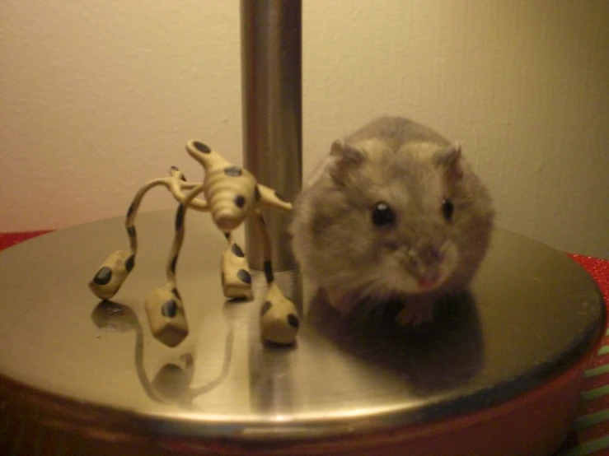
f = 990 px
> What gripper opening do I need for the hamster seen at (391, 219) (centimeters)? Leave out the unit.
6.2
> Camera-to-hamster seen at (391, 219) range (centimeters)? Leave out the unit.
30.0
